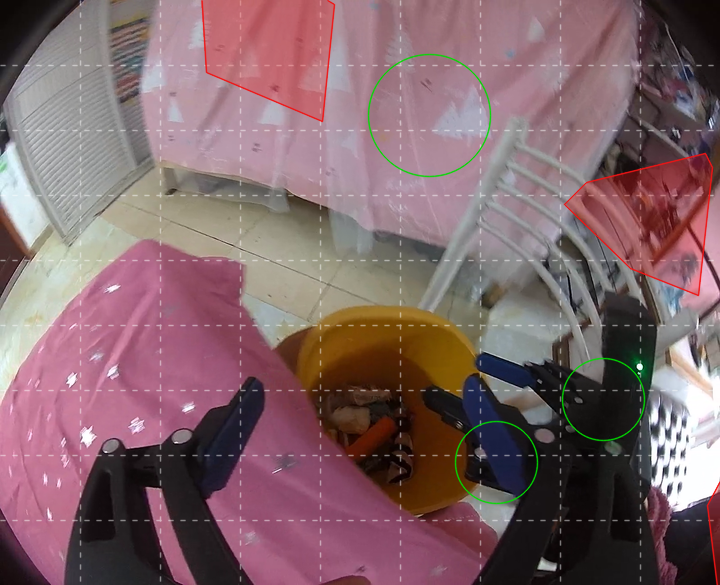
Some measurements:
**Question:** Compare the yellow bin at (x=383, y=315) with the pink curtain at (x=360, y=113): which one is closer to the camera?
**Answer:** The yellow bin

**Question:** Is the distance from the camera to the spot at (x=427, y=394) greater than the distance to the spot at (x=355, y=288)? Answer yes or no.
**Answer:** No

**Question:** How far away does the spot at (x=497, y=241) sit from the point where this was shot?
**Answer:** Roughly 83.5 cm

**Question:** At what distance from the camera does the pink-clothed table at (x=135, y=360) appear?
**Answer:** Roughly 14.0 cm

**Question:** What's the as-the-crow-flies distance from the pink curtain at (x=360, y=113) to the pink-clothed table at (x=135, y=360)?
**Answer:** Roughly 93.7 cm

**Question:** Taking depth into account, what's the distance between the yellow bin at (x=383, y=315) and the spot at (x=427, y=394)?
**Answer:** Roughly 14.6 cm

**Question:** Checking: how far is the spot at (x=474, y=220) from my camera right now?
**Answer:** Roughly 39.6 cm

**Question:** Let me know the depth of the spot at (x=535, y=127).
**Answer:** Roughly 59.5 cm

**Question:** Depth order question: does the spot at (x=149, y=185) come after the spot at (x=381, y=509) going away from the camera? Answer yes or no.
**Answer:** Yes

